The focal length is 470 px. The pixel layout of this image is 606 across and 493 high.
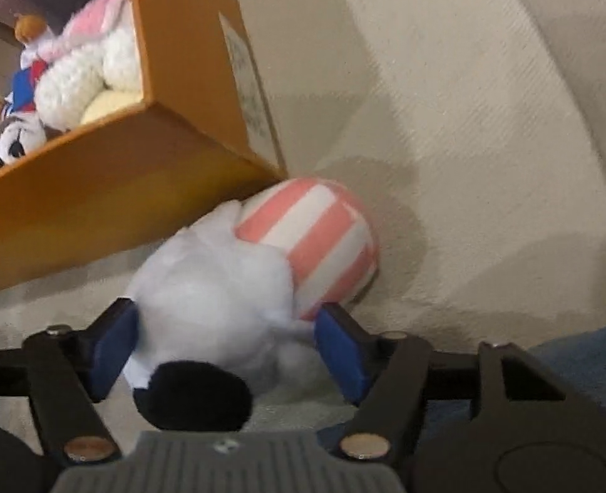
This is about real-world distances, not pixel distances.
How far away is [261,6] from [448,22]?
0.10 metres

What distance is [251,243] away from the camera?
0.15 meters

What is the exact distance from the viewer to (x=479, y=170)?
209 mm

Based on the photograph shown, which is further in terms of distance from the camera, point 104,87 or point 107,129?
point 104,87

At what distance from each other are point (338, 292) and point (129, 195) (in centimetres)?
8.4

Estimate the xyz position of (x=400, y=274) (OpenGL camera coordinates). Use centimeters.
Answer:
(4.5, -1.3, -21.3)

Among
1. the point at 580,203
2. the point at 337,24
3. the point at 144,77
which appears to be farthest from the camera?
the point at 337,24

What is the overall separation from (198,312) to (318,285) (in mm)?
46

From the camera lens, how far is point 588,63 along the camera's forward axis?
0.18 metres

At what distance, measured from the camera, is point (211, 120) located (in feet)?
0.47

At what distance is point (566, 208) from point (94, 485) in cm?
21.8

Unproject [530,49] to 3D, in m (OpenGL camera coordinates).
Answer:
(0.123, 0.098, -0.210)

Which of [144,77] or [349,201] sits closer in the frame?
[144,77]

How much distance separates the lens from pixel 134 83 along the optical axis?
0.548 ft

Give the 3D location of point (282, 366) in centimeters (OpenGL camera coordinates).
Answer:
(-0.6, -3.6, -13.8)

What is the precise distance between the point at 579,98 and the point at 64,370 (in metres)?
0.24

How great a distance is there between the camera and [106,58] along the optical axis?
0.17 m

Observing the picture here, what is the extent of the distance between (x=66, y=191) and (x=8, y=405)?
0.21 m

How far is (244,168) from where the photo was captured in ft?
0.56

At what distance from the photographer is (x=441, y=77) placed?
216 millimetres

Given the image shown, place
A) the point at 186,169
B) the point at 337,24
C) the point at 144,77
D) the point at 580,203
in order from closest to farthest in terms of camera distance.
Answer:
the point at 144,77, the point at 186,169, the point at 580,203, the point at 337,24

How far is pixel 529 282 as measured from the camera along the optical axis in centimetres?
19.9

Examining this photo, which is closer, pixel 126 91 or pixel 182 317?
pixel 182 317
